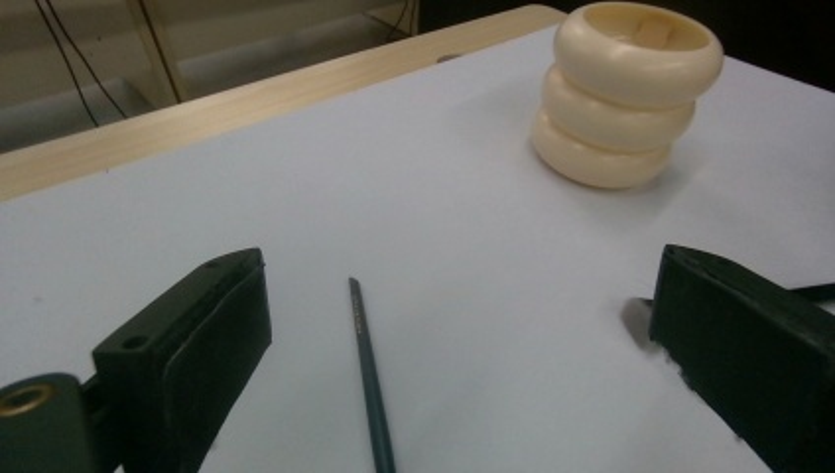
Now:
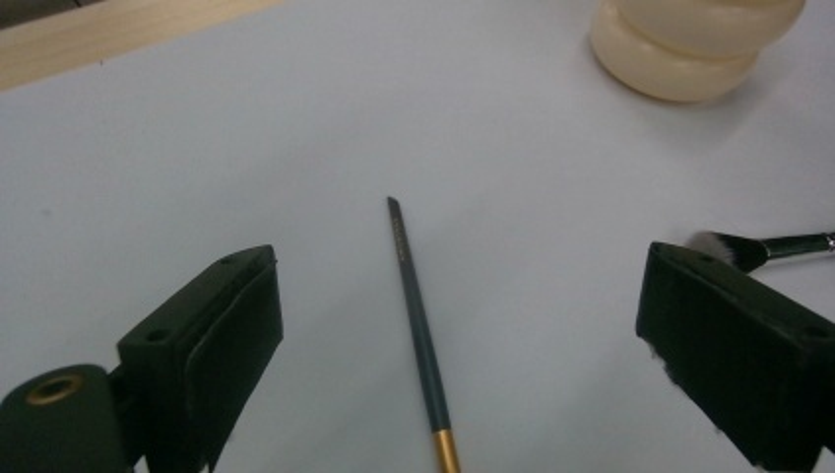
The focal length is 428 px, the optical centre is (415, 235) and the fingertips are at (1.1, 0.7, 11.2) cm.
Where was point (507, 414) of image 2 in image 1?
out of view
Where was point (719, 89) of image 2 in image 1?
[644, 177]
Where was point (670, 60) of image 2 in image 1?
[598, 155]
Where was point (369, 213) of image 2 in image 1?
[331, 293]
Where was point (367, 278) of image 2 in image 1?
[326, 353]
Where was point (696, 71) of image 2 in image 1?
[621, 164]
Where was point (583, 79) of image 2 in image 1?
[529, 174]
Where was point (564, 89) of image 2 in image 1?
[511, 183]
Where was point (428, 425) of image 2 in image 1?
out of view
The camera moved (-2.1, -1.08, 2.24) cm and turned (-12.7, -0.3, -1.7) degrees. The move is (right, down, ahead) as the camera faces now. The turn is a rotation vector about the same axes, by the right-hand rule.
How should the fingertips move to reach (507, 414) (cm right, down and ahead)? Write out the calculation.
Match in image 1: out of view, so can't triangulate
Estimated depth ≈ 16.6 cm
Right of the camera = (x - centre x) * depth / focal length = (507 - 415) * 16.6 / 428 = 3.6 cm
Down from the camera = (y - centre y) * depth / focal length = (414 - 235) * 16.6 / 428 = 6.9 cm
From the fingertips = (right, down, depth) - fingertips = (3.6, 6.9, 16.6) - (1.1, 0.7, 11.2) = (2.5, 6.2, 5.4) cm
Between the fingers? no
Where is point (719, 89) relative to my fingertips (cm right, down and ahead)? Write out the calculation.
Match in image 1: (644, 177)
Lens distortion: small
With the camera's turn undone = (644, 177) rotated by (12.7, 0.3, 1.7) degrees = (663, 83)
Shift in x = 663 - 719 = -56 px
Pixels from centre = 663 - 415 = 248 px
Depth = (focal length * move right - pixels from centre * move ahead) / shift = (428 * (-2.1) - 248 * 2.24) / (-56) = (-898.8 - 555.52) / (-56) = -1454.32 / (-56) = 26.0 cm
Right of the camera ≈ 18.7 cm
Down from the camera ≈ -9.0 cm
From the fingertips = (right, down, depth) - fingertips = (18.7, -9.0, 26.0) - (1.1, 0.7, 11.2) = (17.6, -9.7, 14.8) cm
Between the fingers? no
